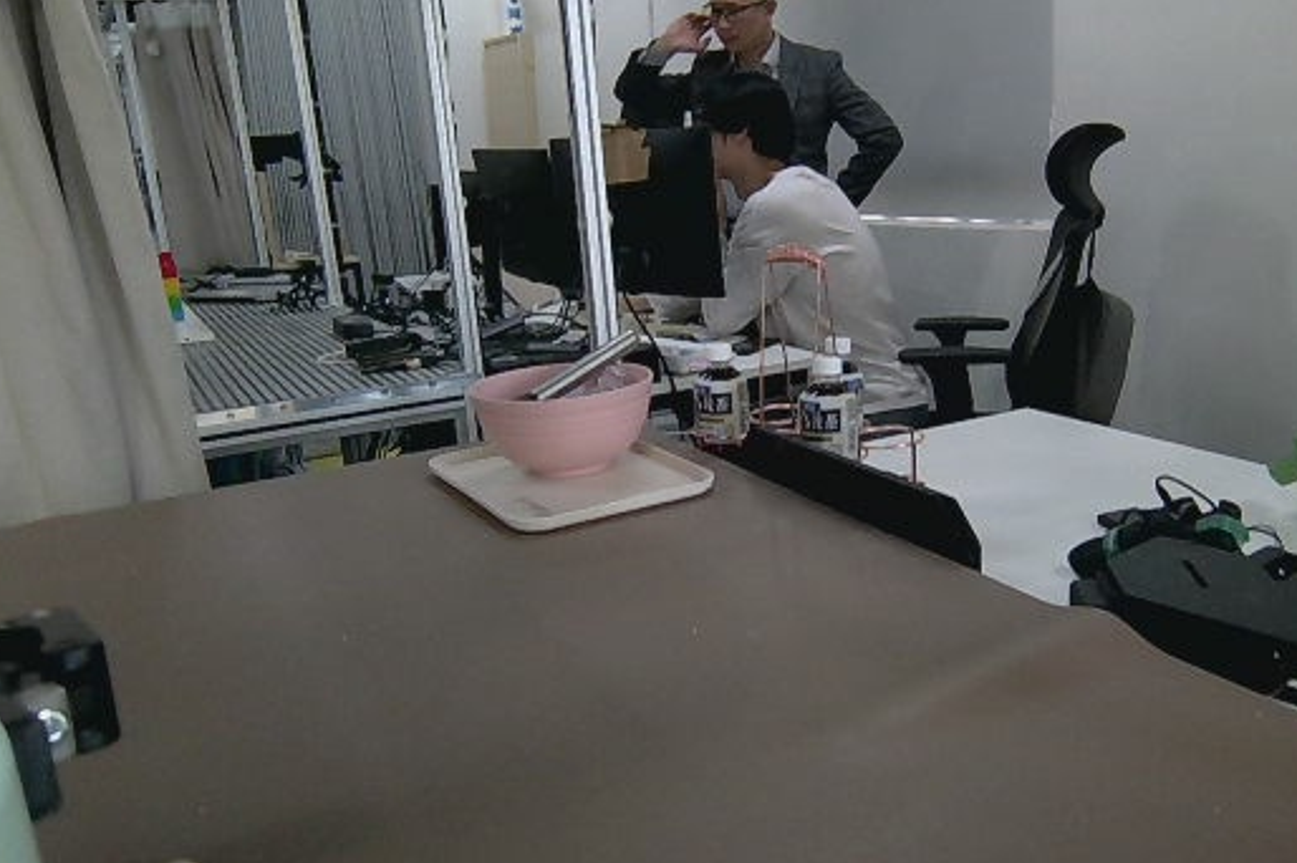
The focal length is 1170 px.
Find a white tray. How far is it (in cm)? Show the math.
Pixel: (647, 478)
Opposite edges: (461, 490), (710, 483)
Span in the image = √((710 − 461)² + (490 − 483)²) = 249 px
True span ≈ 25.6 cm
Depth = focal length × true span / span in the image = 1170 × 25.6 / 249 = 120.3 cm
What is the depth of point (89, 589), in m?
1.01
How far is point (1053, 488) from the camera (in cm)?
143.1
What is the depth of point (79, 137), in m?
1.57
